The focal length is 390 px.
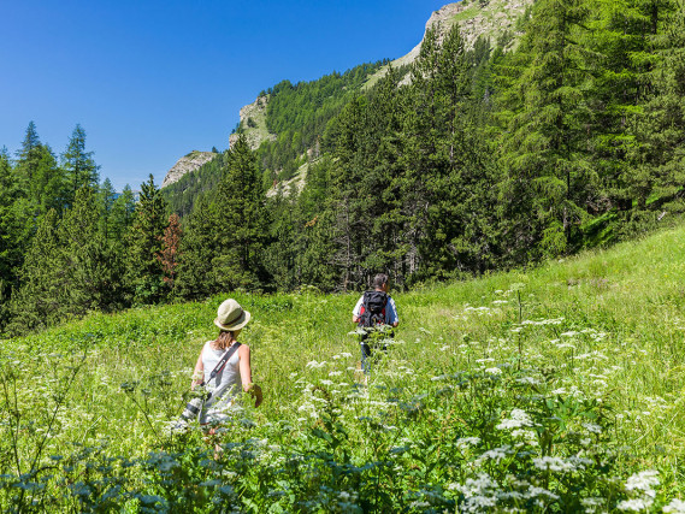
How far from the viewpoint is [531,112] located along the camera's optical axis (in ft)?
62.3

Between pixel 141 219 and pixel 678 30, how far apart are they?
42.8 meters

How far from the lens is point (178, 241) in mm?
48791

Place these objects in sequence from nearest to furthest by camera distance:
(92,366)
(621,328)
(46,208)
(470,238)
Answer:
(621,328) < (92,366) < (470,238) < (46,208)

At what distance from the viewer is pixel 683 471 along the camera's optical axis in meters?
2.59

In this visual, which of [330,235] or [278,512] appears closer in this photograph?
[278,512]

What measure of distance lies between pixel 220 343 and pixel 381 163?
27954 mm

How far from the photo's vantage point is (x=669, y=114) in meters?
16.3

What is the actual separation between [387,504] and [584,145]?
21966 millimetres

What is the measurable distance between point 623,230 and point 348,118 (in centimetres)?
2569

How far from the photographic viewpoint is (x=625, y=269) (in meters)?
10.9

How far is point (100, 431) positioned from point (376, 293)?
13.8 ft

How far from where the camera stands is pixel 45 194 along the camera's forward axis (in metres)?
56.9

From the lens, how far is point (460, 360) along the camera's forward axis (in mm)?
5378

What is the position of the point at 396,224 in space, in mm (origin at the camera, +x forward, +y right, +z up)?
(30007, 4192, 2497)

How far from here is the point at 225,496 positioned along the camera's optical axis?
181 cm

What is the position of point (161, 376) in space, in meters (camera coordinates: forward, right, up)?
(2.84, -1.28, -0.85)

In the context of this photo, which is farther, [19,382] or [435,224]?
[435,224]

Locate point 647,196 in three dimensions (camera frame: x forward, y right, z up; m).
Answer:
(18.35, 14.65, 2.89)

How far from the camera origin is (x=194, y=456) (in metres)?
2.22

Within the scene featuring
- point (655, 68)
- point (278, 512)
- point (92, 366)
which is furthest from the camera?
point (655, 68)

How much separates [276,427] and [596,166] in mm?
21479
